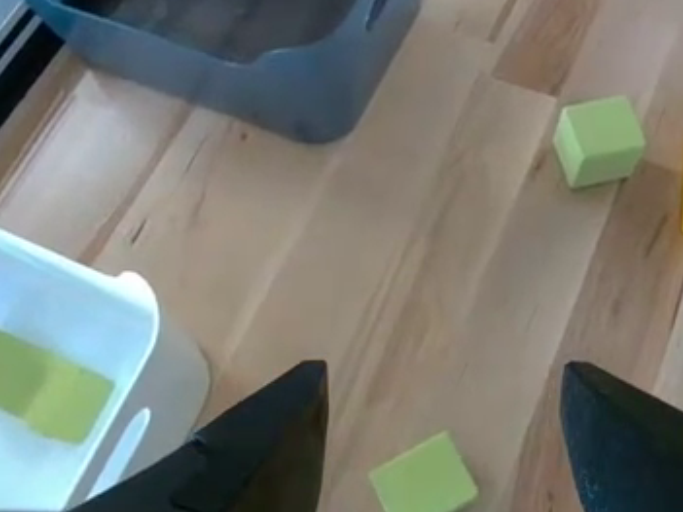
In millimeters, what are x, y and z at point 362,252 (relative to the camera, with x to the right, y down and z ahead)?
(11, -2, 309)

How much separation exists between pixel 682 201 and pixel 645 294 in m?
0.054

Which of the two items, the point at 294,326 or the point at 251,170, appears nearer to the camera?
the point at 294,326

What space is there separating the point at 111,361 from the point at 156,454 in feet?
0.197

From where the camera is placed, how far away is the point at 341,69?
11.33 inches

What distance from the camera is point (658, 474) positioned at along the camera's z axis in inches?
2.85

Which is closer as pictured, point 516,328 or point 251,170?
point 516,328

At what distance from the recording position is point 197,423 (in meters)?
0.287

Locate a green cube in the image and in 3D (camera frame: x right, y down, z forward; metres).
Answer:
(423,485), at (0.033, 0.092, 0.246)

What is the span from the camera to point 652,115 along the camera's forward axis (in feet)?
1.038

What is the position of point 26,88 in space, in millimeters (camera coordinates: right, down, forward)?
(-176, -94, 373)

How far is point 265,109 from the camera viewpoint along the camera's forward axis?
32.2 cm

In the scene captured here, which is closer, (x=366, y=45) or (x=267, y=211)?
(x=366, y=45)

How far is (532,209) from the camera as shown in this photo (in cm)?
30.5

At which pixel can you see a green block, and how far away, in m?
[20, 376], 0.285 m

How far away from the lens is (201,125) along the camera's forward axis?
35.1 centimetres

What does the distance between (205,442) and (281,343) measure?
0.731 ft

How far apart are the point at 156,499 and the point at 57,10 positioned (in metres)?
0.326

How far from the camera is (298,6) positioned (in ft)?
1.224
